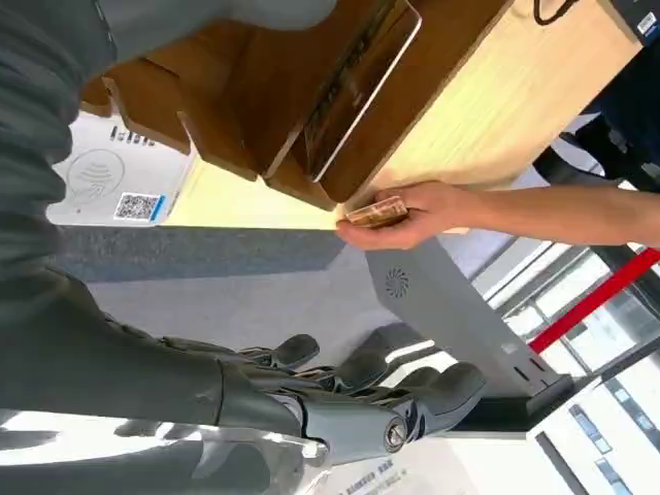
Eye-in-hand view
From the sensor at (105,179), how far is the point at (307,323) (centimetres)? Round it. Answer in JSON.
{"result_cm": 248}

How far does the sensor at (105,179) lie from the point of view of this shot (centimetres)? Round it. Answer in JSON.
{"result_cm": 25}

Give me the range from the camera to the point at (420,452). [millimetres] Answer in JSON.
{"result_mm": 3121}

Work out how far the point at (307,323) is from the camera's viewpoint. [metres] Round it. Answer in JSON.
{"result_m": 2.69}

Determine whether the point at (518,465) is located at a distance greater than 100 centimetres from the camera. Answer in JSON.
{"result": true}

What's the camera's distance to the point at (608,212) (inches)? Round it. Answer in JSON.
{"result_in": 19}

